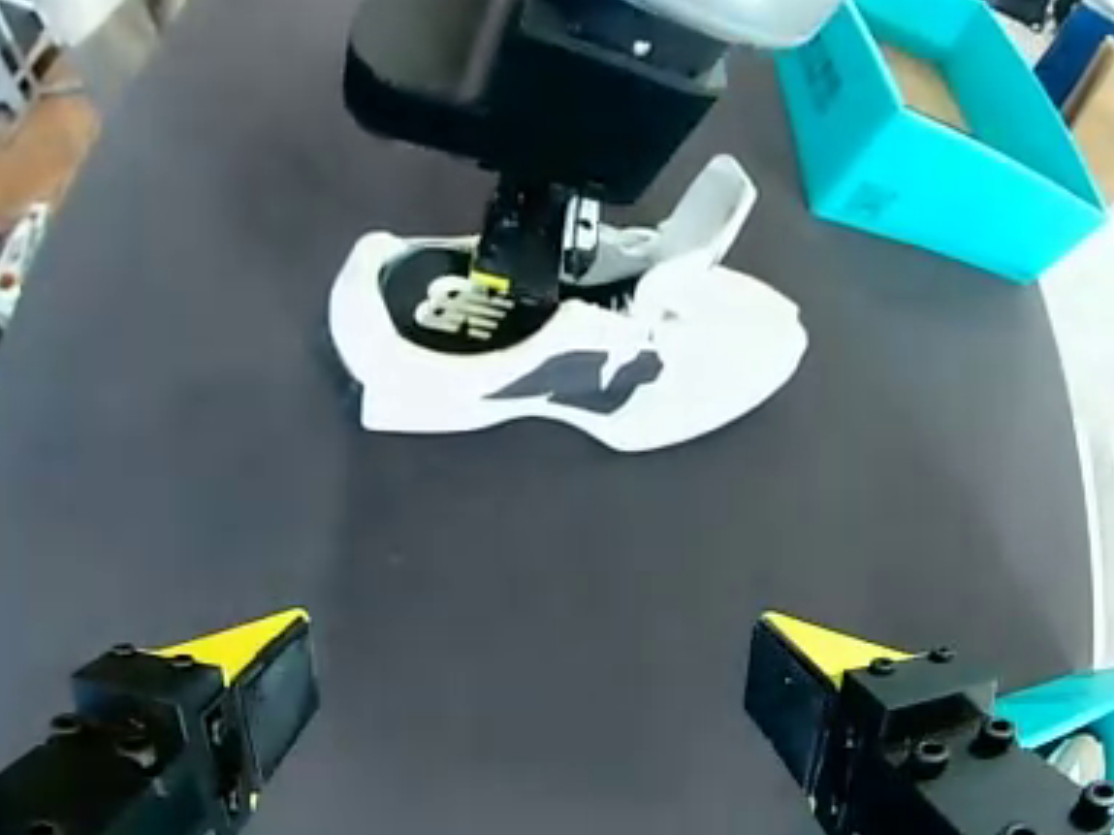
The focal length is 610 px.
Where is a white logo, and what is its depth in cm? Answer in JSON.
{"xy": [458, 309], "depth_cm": 30.8}
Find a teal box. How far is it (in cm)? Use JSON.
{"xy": [1002, 196], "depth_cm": 39.3}
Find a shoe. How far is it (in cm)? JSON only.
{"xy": [652, 370], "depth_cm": 33.5}
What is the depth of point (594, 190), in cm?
20.1
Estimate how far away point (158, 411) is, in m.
0.346
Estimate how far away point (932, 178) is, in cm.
39.8
